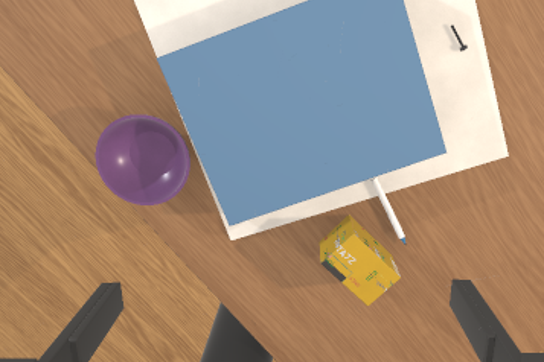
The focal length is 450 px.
lateral and vertical end effector move to the spot at pixel column 204, row 31:
Left by 3 in / up by 3 in.
fingertip advance needed to reach the pen at pixel column 387, row 209:
13 in.
the box at pixel column 307, row 99 distance to camera:
16 in.
